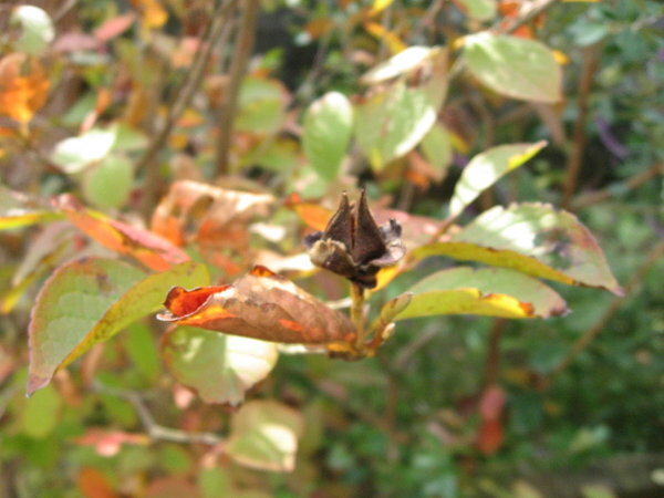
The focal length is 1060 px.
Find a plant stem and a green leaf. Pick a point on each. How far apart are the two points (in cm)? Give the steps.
Plant stem: at (358, 314), depth ≈ 17.5 cm
Green leaf: at (530, 245), depth ≈ 18.9 cm
Gap across the image ≈ 3.3 cm
Depth gap = 18.9 − 17.5 = 1.4 cm
Straight-line distance = √(gap across the image² + depth gap²) = √(3.3² + 1.4²) = 3.6 cm
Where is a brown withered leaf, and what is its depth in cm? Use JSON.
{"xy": [259, 310], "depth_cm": 15.8}
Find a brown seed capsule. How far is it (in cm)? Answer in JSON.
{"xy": [355, 244], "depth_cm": 16.0}
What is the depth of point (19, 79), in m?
0.253
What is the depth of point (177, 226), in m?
0.230
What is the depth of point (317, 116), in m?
0.263
